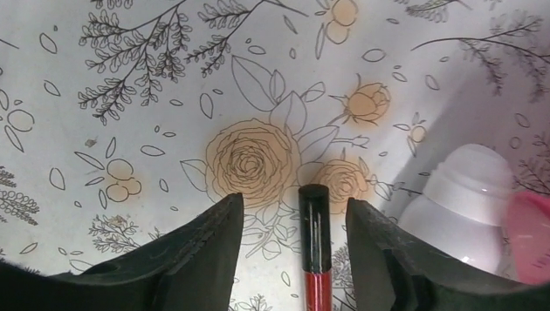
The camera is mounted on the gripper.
Of point <244, 92> and point <246, 289>, the one with the larger depth is point <246, 289>.
Going straight from point <96, 33> to point <244, 92> covers 0.055 meters.
Along the viewing axis, point <484, 30> lies beyond point <96, 33> by 0.025 meters.
The camera sees point <260, 165> at a depth of 0.159 meters.
